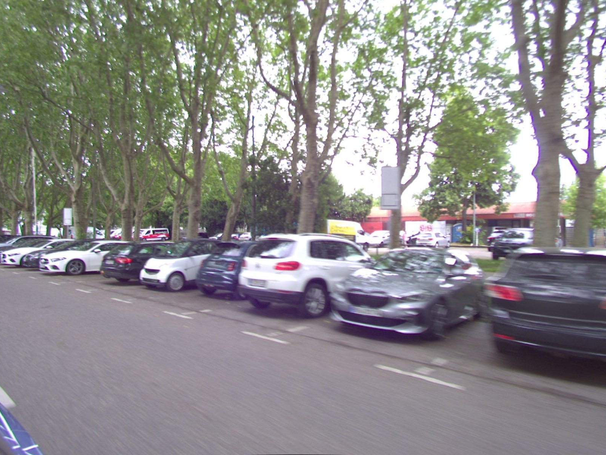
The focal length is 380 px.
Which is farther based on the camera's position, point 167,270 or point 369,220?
point 369,220

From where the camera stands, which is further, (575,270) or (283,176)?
(283,176)

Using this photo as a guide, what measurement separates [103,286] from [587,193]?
34129mm

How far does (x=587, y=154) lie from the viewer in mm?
30866

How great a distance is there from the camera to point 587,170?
3110cm

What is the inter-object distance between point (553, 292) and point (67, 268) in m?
16.2

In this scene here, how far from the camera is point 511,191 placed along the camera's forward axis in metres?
35.3

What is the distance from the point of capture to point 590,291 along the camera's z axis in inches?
161

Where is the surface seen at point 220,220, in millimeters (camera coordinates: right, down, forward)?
(-13180, -1166, 59828)

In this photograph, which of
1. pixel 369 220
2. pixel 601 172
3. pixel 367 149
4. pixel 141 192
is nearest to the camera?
pixel 601 172

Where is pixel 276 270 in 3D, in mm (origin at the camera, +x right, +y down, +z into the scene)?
(-519, 812, 7331)

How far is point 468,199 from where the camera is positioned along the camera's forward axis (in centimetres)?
3399

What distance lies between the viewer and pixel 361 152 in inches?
1047

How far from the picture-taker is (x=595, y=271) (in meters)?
4.19

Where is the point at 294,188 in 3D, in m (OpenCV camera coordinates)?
(-0.52, -2.34, 23.45)

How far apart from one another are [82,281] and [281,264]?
9848 millimetres

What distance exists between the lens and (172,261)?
432 inches

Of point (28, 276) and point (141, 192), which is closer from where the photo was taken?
point (28, 276)

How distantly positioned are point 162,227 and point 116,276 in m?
67.0

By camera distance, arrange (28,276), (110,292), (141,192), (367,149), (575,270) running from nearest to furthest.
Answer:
(575,270) → (110,292) → (28,276) → (367,149) → (141,192)

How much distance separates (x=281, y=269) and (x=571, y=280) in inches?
178

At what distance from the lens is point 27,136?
30.3 meters

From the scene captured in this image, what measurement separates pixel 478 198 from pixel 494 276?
34332 millimetres
